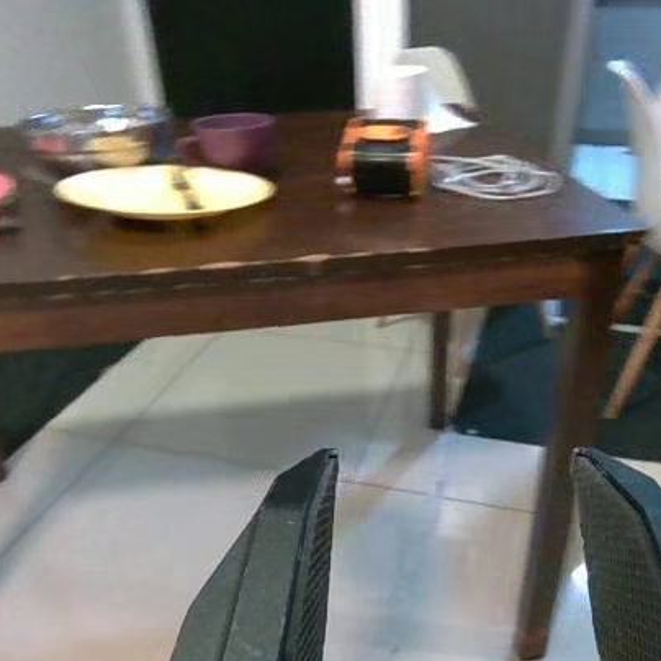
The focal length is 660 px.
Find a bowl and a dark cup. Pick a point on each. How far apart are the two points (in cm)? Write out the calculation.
Bowl: pixel (100, 134), depth ≈ 74.9 cm
Dark cup: pixel (239, 139), depth ≈ 77.6 cm
Difference in the image plane ≈ 15.2 cm
Depth difference = 77.6 - 74.9 = 2.7 cm
Total distance = √(difference in the image plane² + depth difference²) = √(15.2² + 2.7²) = 15.4 cm
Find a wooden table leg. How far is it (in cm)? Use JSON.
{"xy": [576, 401], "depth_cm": 75.2}
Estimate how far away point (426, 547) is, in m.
1.172
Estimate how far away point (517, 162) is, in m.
0.828
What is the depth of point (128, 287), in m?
0.563
